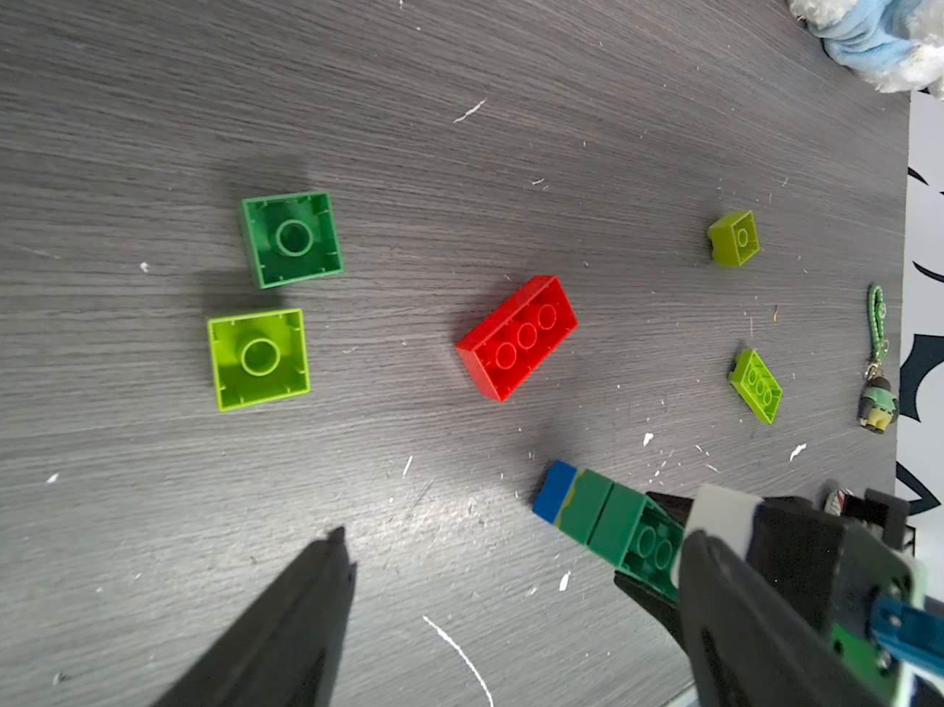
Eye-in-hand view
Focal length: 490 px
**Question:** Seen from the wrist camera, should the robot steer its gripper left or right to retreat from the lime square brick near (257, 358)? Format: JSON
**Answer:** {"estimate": "right"}

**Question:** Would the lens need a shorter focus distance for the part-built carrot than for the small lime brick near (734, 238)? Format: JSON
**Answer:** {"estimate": "yes"}

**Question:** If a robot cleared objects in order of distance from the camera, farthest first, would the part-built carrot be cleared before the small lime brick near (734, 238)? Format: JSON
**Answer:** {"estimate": "no"}

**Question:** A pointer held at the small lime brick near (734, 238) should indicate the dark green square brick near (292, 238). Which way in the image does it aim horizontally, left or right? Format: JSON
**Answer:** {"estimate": "left"}

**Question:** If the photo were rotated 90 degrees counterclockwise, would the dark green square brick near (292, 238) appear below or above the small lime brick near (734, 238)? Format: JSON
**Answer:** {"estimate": "below"}

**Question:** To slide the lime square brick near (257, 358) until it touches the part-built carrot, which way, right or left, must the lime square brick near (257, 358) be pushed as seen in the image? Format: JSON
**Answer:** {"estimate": "right"}

